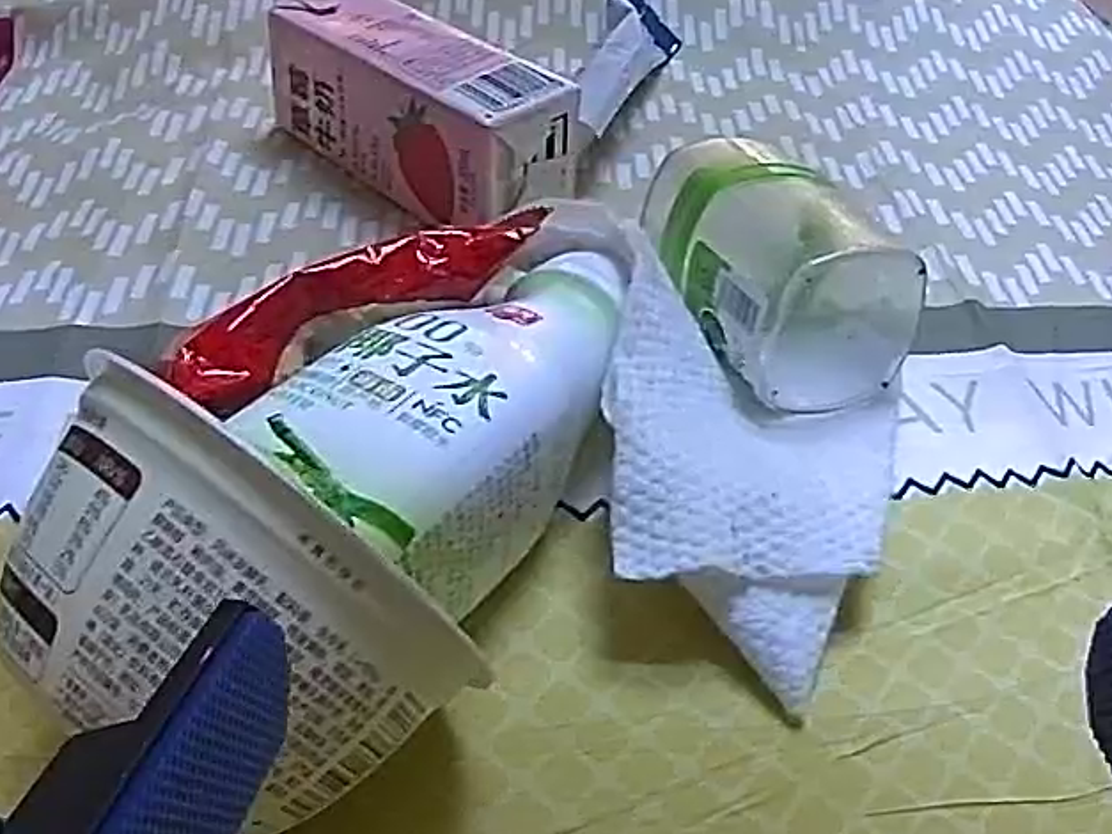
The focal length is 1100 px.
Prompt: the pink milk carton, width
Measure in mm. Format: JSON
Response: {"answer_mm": 59}

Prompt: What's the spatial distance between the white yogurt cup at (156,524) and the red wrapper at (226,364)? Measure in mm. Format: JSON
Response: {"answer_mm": 73}

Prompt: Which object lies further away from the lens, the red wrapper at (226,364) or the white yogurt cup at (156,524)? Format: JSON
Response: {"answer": "red wrapper"}

